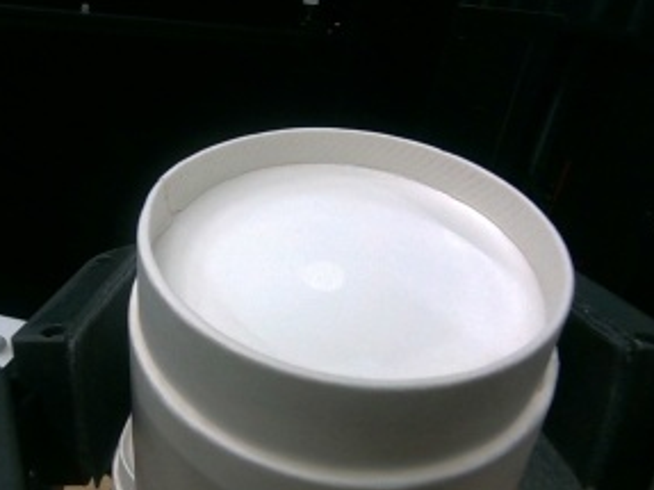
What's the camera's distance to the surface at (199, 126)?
About 109.4 centimetres from the camera.
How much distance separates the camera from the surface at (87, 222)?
It's 106.7 centimetres away.
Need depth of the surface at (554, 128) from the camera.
It's 190.1 centimetres away.
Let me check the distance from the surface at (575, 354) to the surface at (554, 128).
Just about 202.6 centimetres.
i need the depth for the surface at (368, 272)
It's 7.8 centimetres away.
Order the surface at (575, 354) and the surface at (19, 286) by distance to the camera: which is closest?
Should be the surface at (575, 354).
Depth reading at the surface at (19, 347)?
Depth: 6.3 centimetres.
